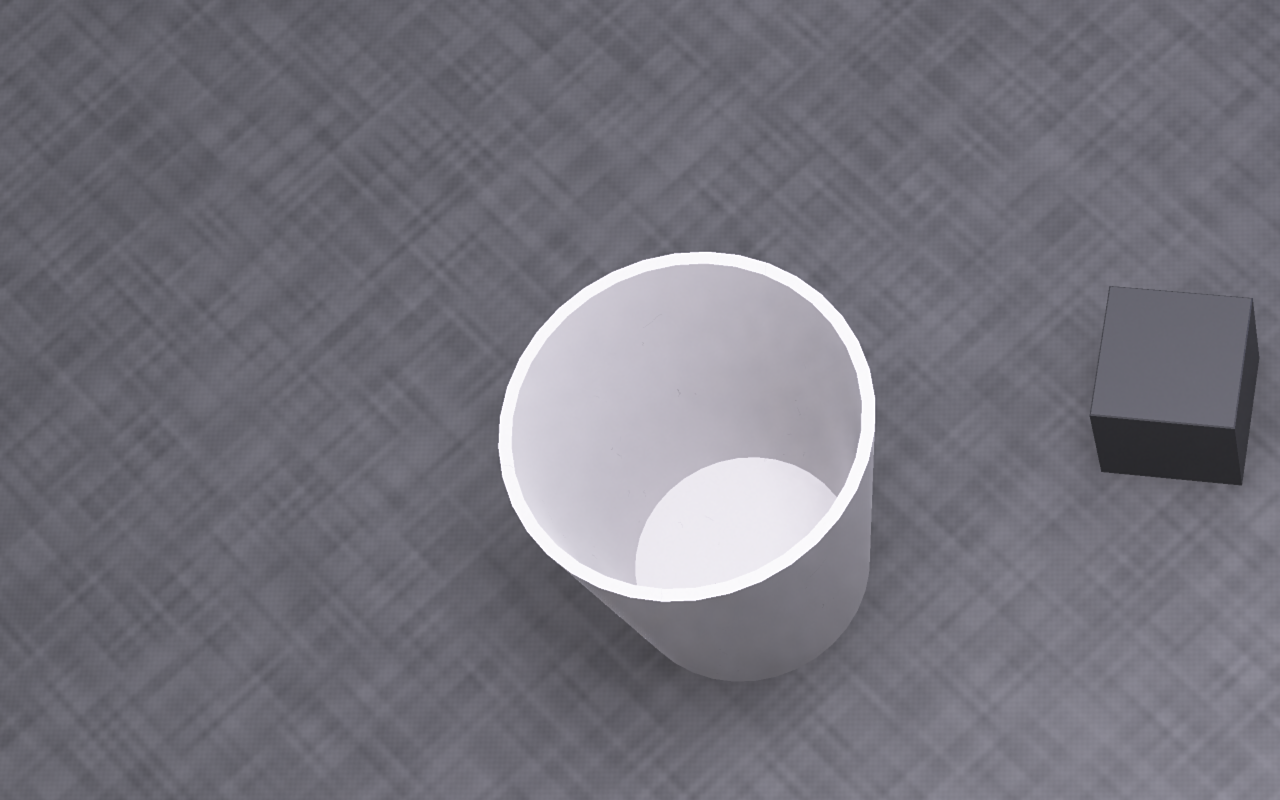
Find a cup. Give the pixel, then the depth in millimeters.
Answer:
[701, 459], 975 millimeters

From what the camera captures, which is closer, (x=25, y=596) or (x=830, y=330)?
(x=830, y=330)

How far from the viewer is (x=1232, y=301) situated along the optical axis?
3.071 ft

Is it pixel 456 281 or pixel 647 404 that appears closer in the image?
pixel 647 404

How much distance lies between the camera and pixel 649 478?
968 millimetres

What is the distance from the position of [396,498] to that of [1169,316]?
203mm

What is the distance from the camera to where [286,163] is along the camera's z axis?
1.043 metres

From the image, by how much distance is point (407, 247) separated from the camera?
1.025 metres

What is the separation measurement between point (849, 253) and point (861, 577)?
0.324 ft

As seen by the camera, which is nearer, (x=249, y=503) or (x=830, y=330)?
(x=830, y=330)

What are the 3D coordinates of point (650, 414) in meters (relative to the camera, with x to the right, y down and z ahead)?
(0.003, 0.004, 0.953)

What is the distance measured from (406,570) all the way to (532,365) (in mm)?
100

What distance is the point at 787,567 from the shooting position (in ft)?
2.864

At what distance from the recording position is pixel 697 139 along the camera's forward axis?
1.022 m

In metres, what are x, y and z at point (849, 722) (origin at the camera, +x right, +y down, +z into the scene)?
(0.051, 0.078, 0.947)

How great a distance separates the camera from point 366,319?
3.342 feet

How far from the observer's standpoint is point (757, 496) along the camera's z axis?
0.972m

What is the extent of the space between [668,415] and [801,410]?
3.3 cm
